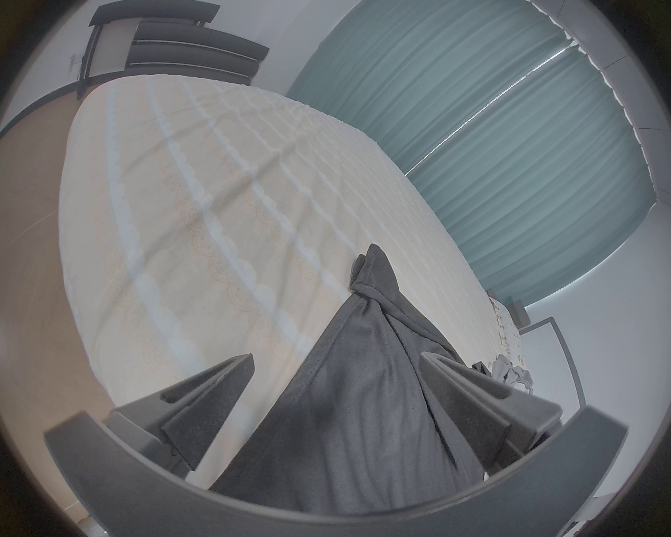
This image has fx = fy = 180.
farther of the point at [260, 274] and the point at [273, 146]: the point at [273, 146]
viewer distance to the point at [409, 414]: 17.9 cm
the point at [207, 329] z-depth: 11.1 cm
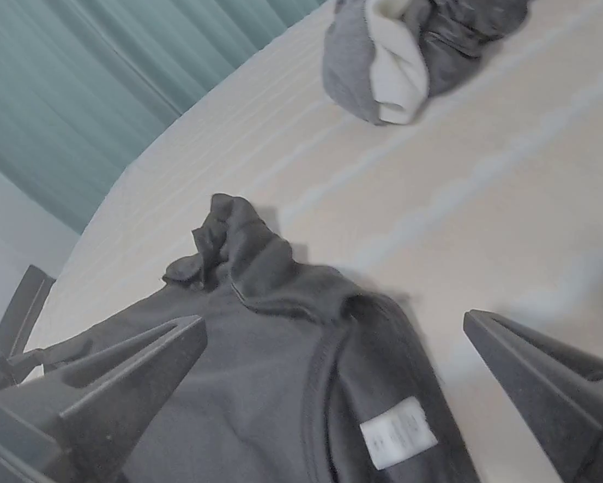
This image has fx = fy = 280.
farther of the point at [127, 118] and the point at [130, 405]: the point at [127, 118]
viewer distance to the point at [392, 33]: 17.1 cm
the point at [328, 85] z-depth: 26.0 cm
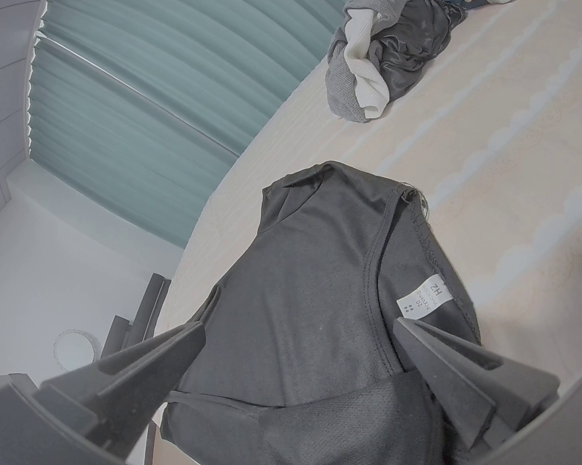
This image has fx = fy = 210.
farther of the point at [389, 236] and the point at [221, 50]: the point at [221, 50]
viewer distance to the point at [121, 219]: 212.8 cm
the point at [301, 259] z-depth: 23.4 cm
